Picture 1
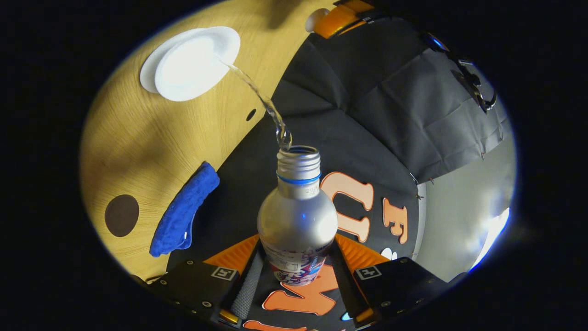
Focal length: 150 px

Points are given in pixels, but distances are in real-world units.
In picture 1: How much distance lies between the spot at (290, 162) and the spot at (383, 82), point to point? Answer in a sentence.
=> distance from the spot at (290, 162) to the spot at (383, 82) is roughly 80.3 centimetres
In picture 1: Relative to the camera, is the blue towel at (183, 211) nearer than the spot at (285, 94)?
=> yes
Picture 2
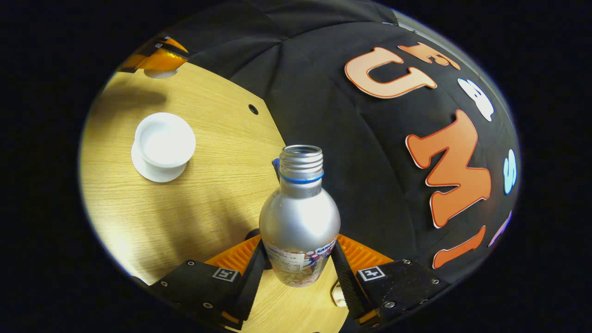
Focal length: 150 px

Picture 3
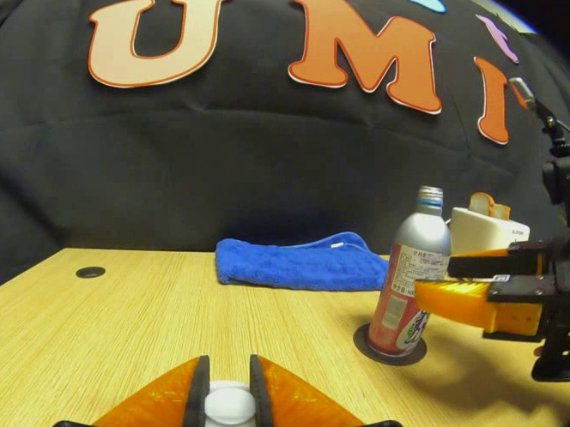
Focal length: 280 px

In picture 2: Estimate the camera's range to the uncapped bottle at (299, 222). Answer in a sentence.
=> Measured from the camera, the uncapped bottle at (299, 222) is 8.2 centimetres away.
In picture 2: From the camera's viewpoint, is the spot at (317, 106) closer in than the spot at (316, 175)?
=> no
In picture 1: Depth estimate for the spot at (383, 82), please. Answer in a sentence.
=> The camera depth at the spot at (383, 82) is 52.5 centimetres.
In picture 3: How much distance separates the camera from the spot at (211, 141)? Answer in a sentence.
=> The spot at (211, 141) sits 49.6 centimetres from the camera.
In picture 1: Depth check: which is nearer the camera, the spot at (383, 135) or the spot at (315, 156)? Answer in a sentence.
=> Of the two, the spot at (383, 135) and the spot at (315, 156), the one nearest the camera is the spot at (315, 156).
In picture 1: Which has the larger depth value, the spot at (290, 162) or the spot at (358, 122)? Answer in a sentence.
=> Of the spot at (290, 162) and the spot at (358, 122), the more distant from the viewpoint is the spot at (358, 122).
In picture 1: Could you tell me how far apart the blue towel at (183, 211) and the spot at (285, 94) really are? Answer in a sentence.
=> From the blue towel at (183, 211) to the spot at (285, 94) it is 70.6 centimetres.
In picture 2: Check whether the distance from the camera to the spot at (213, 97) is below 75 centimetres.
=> yes
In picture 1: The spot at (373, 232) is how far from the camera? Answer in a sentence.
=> The camera sees the spot at (373, 232) at a depth of 55.5 centimetres.
